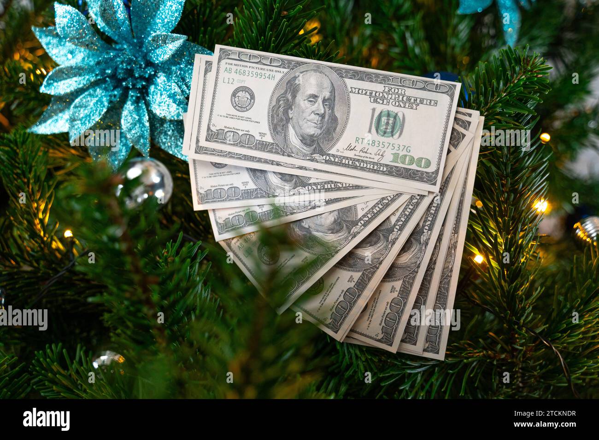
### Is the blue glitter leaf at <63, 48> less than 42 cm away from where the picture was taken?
yes

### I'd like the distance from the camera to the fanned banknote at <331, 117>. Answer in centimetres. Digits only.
32.0

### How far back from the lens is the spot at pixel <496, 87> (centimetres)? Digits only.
27.6

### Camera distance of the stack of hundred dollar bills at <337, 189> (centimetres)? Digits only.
31.8

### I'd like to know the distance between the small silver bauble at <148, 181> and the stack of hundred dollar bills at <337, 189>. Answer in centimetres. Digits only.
12.3

